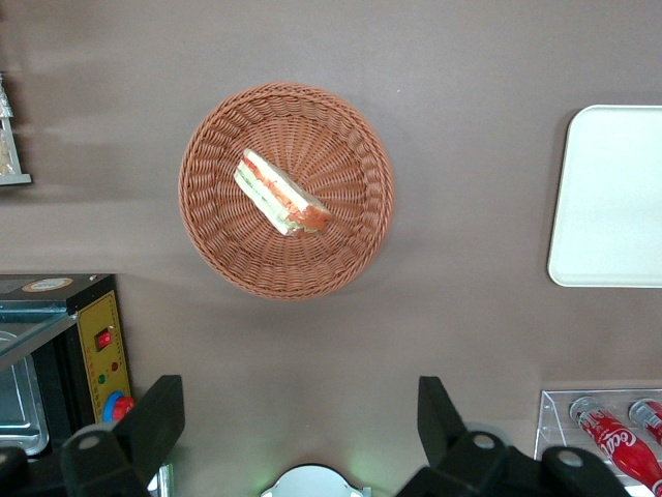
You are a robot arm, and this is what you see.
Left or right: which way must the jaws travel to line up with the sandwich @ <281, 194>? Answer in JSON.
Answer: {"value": "left"}
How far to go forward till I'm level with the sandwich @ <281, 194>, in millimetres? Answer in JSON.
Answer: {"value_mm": 345}
